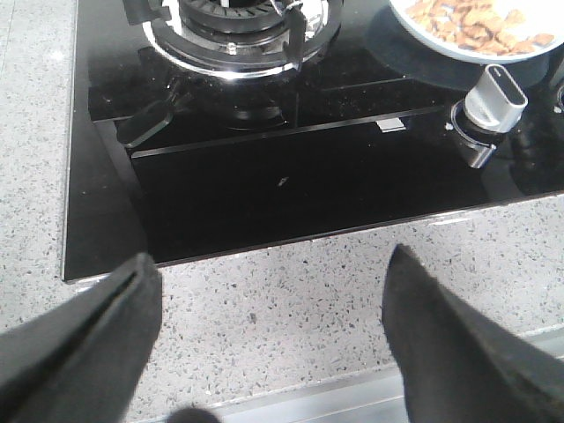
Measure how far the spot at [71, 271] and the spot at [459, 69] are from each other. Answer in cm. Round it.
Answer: 34cm
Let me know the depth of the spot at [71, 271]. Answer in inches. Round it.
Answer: 11in
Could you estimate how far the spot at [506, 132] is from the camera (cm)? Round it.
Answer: 33cm
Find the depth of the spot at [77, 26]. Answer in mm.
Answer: 398mm
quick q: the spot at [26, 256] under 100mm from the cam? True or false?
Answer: False
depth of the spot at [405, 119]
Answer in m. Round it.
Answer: 0.34m
